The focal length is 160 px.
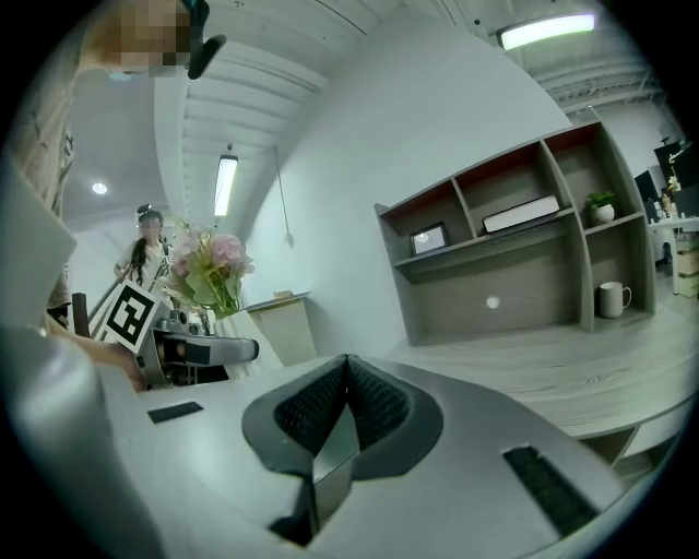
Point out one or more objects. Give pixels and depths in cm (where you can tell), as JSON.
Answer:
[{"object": "mug", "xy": [614, 297]}, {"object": "flowers", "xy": [208, 269], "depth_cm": 14.3}]

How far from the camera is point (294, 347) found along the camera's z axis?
0.952m

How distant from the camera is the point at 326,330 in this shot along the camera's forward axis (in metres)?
1.255

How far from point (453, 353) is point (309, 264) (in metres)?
1.122

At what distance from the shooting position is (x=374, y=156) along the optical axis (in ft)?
2.523

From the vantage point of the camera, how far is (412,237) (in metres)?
0.676

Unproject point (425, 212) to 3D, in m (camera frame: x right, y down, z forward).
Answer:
(0.317, -0.272, 0.631)

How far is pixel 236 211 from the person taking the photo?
2400mm

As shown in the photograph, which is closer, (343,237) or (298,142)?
(343,237)

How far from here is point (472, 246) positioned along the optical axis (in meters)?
0.515

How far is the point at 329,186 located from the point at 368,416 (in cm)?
119.9

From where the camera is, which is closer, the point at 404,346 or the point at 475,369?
the point at 475,369

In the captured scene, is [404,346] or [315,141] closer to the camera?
[404,346]

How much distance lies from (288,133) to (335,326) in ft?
6.598

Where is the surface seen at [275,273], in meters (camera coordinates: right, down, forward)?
(-0.844, -0.042, 1.789)

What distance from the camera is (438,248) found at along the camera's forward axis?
58.8 centimetres

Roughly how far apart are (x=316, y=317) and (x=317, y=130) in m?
1.555

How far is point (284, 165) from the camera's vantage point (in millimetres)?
1476
